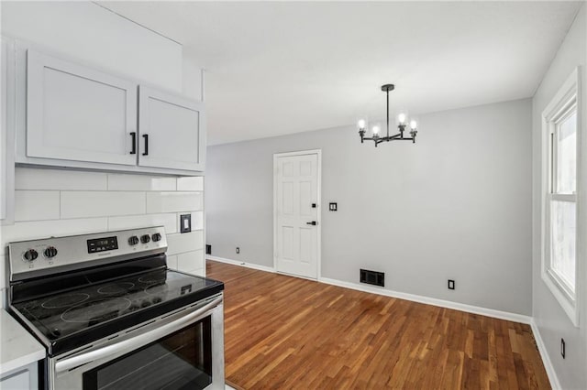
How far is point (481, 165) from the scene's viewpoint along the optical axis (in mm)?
3453

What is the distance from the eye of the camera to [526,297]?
10.6 ft

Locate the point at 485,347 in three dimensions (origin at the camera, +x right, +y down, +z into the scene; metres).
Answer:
(1.76, 1.40, 2.72)

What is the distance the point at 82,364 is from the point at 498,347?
10.5 ft

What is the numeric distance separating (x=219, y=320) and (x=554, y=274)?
2502 millimetres

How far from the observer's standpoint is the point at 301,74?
2566mm

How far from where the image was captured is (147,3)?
159 centimetres

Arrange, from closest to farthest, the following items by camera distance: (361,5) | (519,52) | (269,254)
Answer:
(361,5), (519,52), (269,254)

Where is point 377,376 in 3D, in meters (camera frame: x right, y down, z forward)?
(0.65, 1.41, 2.29)

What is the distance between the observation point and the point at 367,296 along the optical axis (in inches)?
160

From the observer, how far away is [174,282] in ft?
5.69

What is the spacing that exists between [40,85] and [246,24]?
1.10 meters

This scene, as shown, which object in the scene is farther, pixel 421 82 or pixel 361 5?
pixel 421 82

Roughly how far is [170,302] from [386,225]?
3.26 metres

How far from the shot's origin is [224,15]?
1698mm

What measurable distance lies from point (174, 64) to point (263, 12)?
72cm

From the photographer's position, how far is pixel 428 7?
1.64 metres

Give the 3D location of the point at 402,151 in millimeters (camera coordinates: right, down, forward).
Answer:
(1446, -580, 3951)

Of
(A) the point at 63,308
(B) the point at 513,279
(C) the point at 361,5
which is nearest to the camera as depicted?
(A) the point at 63,308

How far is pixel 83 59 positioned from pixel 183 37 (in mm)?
640

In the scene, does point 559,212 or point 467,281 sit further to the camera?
point 467,281

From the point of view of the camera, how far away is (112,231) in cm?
177
